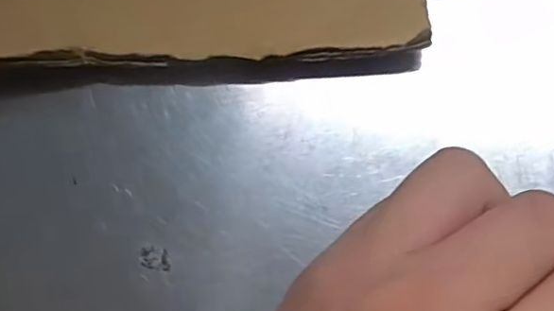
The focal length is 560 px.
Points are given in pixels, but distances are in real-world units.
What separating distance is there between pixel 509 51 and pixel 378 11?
249 mm

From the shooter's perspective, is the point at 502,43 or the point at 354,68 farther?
the point at 502,43

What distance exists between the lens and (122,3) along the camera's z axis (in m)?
0.200

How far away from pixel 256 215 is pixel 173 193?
0.072 m

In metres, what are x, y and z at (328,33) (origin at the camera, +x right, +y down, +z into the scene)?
(0.017, -0.041, 0.187)

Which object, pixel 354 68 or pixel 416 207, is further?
pixel 354 68

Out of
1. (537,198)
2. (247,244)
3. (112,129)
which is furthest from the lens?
(247,244)

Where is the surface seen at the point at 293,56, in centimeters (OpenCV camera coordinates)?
(0.6, -3.3, 18.7)

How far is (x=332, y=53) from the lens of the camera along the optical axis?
0.187 m

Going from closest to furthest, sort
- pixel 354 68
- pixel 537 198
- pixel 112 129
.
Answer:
1. pixel 537 198
2. pixel 354 68
3. pixel 112 129

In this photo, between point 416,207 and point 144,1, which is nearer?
point 416,207

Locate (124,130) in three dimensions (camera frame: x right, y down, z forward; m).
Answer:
(-0.104, -0.017, 0.393)

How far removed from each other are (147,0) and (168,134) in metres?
0.223

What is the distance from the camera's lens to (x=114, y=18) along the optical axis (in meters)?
0.196

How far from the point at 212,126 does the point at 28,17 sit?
23.7cm

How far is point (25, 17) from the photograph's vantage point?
0.199 meters

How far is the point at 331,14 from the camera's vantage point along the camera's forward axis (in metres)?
0.190

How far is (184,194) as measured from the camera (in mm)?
425

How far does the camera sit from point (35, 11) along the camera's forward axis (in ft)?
0.658

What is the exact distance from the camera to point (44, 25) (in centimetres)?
19.7

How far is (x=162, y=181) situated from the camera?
413mm

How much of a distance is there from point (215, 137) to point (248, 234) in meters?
0.083

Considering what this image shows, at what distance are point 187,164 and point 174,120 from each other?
3.5 centimetres
